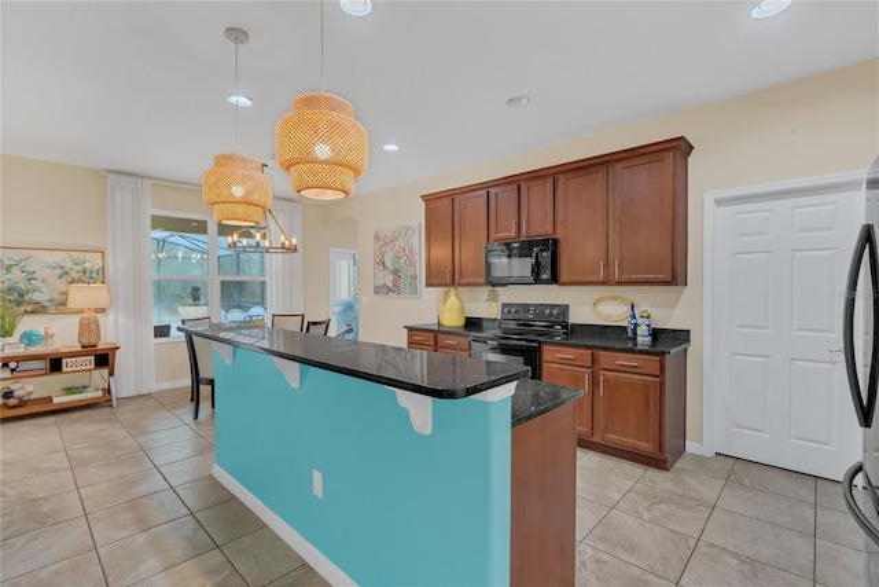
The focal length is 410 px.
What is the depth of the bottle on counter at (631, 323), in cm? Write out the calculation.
Edges: (632, 302), (631, 340)
Physical size ≈ 32.0 cm
Size in pixels = √((632 − 631)² + (340 − 302)²) = 38 px
Distance from the camera = focal length × physical size / size in pixels = 410 × 32.0 / 38 = 345.3 cm
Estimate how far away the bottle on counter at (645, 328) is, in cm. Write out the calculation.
Edges: (643, 307), (644, 345)
Physical size ≈ 30.9 cm
Size in pixels = √((644 − 643)² + (345 − 307)²) = 38 px
Distance from the camera = focal length × physical size / size in pixels = 410 × 30.9 / 38 = 333.4 cm
